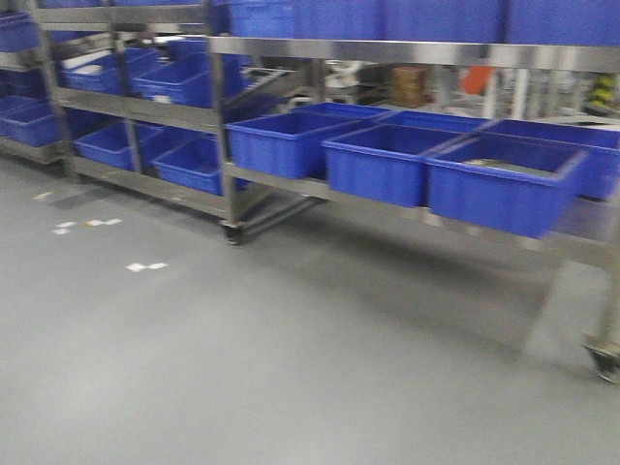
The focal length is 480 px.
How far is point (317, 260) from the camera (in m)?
2.062
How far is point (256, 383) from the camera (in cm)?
137.2
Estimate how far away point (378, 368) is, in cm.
142.8
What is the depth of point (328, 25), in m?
1.562
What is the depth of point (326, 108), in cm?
249.2
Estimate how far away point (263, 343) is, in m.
1.532
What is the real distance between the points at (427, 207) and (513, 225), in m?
0.249
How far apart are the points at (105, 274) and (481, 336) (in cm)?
152.9
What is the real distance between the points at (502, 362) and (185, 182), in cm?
159.8
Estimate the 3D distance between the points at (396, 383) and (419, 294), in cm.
47.9
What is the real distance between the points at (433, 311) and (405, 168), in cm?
53.6
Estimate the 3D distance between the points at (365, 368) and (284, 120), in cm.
126.2
